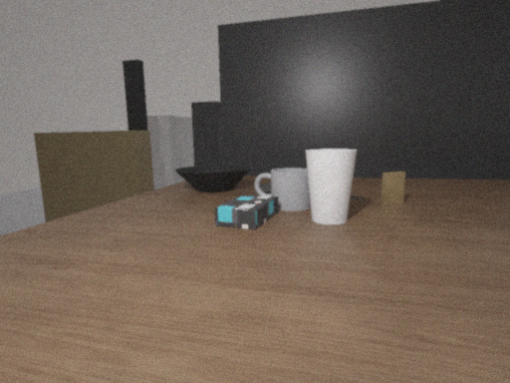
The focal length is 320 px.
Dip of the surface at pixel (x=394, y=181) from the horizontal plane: 90 degrees
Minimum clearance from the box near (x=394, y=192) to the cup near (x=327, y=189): 11.4 cm
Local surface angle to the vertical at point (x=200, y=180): 44 degrees
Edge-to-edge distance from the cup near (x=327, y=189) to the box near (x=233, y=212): 6.0 cm
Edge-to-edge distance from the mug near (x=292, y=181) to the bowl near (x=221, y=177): 11.3 cm
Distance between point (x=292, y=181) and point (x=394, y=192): 19.7 cm
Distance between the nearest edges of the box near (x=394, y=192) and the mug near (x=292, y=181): 12.6 cm
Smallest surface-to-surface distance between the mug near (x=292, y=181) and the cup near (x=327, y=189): 4.0 cm
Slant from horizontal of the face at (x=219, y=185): 46 degrees
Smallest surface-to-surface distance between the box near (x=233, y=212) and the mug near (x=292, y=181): 1.9 cm
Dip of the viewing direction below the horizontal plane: 10 degrees
